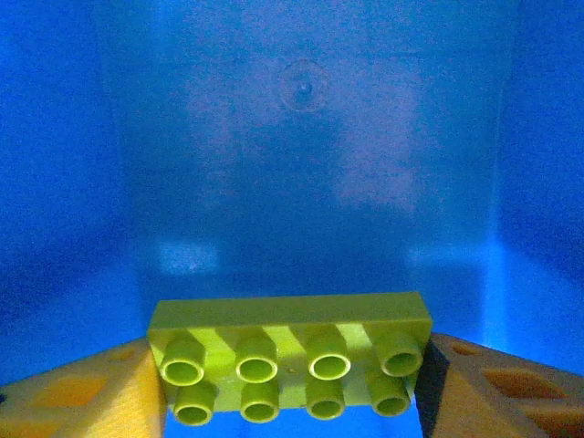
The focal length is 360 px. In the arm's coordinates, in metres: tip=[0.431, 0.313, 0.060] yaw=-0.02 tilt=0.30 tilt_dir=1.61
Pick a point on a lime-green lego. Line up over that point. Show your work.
Lime-green lego: pixel (290, 351)
Spot straight below the gripper: (293, 355)
Gap right in the image: about 0.000 m
Gap up in the image: about 0.005 m
Image right, in the arm's axes = (cos(yaw), sin(yaw)) = (cos(-0.02), sin(-0.02)) = (1.000, -0.020)
Image up, in the arm's axes = (-sin(yaw), cos(yaw)) = (0.020, 1.000)
Move = gap right * image right + gap up * image up = 0.000 * (1.000, -0.020) + 0.005 * (0.020, 1.000) = (0.000, 0.005) m
Goal = tip + move = (0.431, 0.313) + (0.000, 0.005) = (0.431, 0.318) m
Distance to move = sqrt(0.000^2 + 0.005^2) = 0.005 m
Lined up to begin with (within 0.02 m)? 0.005 < 0.02, so yes
